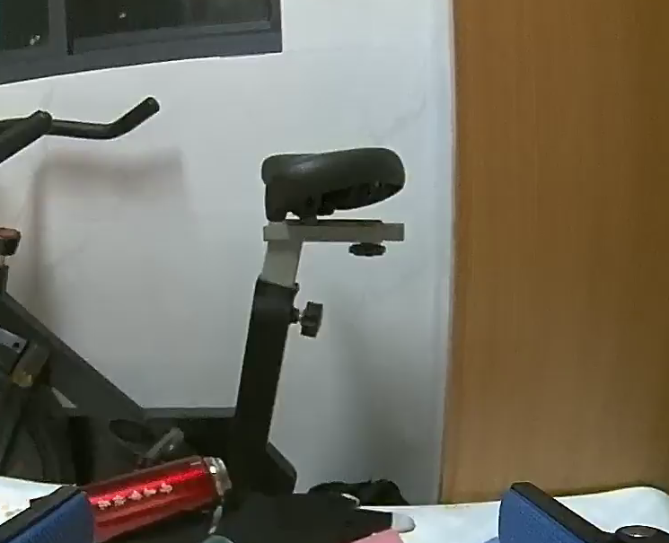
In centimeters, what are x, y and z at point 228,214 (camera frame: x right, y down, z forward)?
(-20.1, -11.1, 126.8)

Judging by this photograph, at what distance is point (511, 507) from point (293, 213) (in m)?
0.798

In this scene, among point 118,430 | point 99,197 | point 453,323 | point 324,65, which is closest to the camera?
point 453,323

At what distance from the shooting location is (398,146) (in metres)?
1.212

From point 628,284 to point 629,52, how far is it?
0.226m

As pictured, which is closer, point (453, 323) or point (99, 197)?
point (453, 323)

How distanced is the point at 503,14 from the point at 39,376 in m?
0.912

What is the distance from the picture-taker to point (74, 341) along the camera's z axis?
4.470 ft

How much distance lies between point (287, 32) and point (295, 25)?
0.020m

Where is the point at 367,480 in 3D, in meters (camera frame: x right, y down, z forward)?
(0.073, 0.446, 1.392)

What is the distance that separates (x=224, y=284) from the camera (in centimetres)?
130.2

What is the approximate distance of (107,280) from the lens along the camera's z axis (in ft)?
4.339

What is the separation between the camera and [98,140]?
1179 millimetres

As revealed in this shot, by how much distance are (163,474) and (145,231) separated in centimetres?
74.5

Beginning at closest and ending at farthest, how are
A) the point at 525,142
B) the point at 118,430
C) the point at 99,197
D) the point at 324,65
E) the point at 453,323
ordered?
the point at 525,142
the point at 453,323
the point at 118,430
the point at 324,65
the point at 99,197

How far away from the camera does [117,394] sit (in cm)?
108.1

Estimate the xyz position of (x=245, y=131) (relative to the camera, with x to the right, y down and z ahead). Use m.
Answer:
(-0.163, -0.262, 1.226)

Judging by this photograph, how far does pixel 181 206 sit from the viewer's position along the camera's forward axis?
1.272 meters

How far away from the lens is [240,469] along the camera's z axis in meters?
1.081

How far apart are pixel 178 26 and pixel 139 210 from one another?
388mm

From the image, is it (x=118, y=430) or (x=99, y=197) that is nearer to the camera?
(x=118, y=430)

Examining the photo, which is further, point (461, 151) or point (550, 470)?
point (550, 470)

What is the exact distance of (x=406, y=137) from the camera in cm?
120.9
